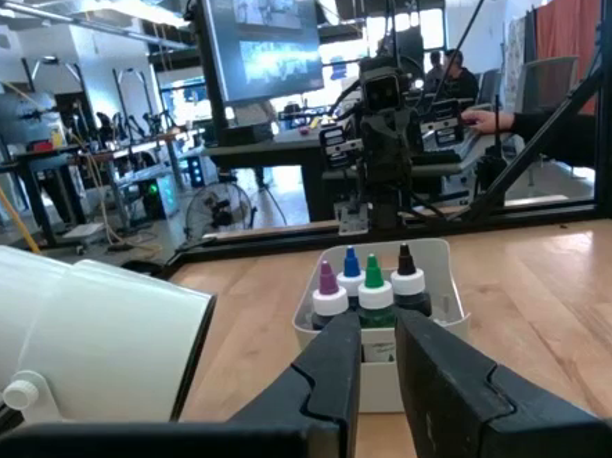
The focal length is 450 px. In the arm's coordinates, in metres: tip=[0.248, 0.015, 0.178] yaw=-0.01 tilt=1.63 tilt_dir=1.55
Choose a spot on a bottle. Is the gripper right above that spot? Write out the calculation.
Bottle: at (409, 282)
Spot straight below the gripper: below the image
Offset right in the image ≈ 0.041 m
Offset up in the image ≈ 0.241 m
Image right, in the arm's axes = (cos(yaw), sin(yaw)) = (cos(-0.01), sin(-0.01)) = (1.000, -0.010)
Image up, in the arm's axes = (-sin(yaw), cos(yaw)) = (0.010, 1.000)
Move = offset right * image right + offset up * image up = 0.041 * (1.000, -0.010) + 0.241 * (0.010, 1.000) = (0.043, 0.241) m
New position = tip + move = (0.248, 0.015) + (0.043, 0.241) = (0.291, 0.256) m
Distance to move = sqrt(0.043^2 + 0.241^2) = 0.245 m
Lined up (within 0.02 m)? 0.245 >= 0.02, so no
